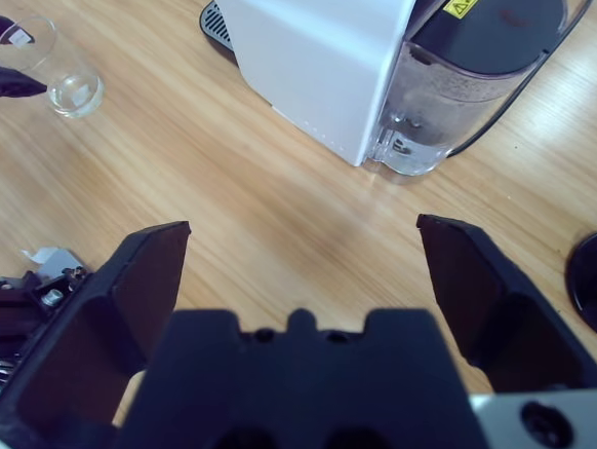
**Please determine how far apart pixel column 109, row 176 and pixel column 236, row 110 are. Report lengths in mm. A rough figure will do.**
165

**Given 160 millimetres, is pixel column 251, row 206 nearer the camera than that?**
No

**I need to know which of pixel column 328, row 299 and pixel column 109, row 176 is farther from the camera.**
pixel column 109, row 176

